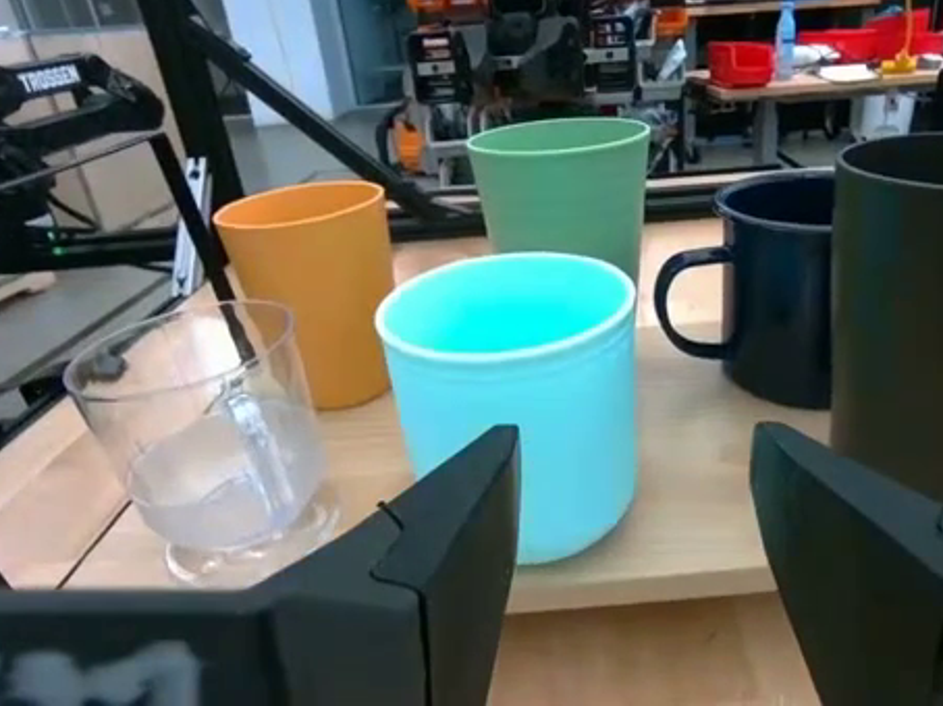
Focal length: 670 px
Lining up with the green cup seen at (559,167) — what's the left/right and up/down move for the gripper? 1.5 centimetres left and 2.3 centimetres up
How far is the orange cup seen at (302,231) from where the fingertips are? ~23.3 centimetres
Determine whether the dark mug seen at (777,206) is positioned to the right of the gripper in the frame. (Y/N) Y
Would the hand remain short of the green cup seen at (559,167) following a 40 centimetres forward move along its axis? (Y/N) N
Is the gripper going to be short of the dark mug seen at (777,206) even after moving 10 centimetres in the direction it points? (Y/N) Y
